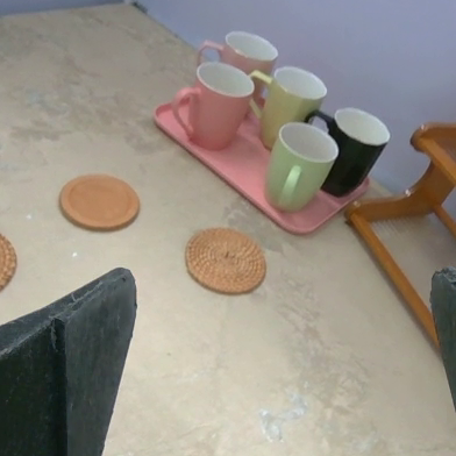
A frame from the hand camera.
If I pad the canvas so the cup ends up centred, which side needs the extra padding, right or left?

right

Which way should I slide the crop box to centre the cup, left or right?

right

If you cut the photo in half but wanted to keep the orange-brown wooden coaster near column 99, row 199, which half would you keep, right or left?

left

